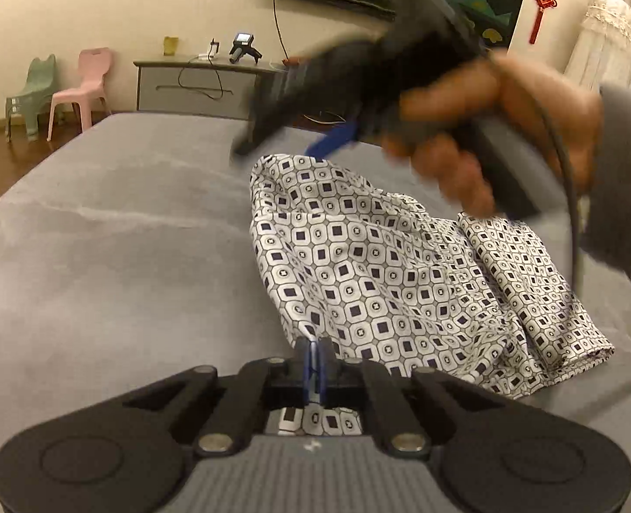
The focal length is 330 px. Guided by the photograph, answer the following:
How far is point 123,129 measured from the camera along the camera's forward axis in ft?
1.405

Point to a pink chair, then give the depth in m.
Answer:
(82,86), 1.346 m

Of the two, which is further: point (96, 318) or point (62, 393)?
point (96, 318)

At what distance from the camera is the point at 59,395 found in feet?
0.428

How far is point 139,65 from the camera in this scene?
120.8 cm

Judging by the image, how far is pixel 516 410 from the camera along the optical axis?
2.40 inches

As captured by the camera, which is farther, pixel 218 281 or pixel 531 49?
pixel 531 49

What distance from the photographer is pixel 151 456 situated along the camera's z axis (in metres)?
0.050

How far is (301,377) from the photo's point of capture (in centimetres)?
9.7

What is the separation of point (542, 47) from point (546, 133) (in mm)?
2215

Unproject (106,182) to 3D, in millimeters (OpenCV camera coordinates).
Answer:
(-228, -84, 300)

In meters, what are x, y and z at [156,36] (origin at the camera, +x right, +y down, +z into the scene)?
(-0.881, -1.246, 1.362)

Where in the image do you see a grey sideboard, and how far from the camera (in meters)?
[198, 86], 1.310 meters

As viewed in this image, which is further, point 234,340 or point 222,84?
point 222,84

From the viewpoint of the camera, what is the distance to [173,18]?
4.306 ft

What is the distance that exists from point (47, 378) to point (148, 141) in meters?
0.367

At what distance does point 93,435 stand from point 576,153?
235 millimetres

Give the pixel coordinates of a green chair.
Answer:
[32,91]

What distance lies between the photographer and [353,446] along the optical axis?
0.058 m

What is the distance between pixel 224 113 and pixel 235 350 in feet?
4.808

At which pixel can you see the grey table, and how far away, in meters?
(106, 254), 0.223 meters
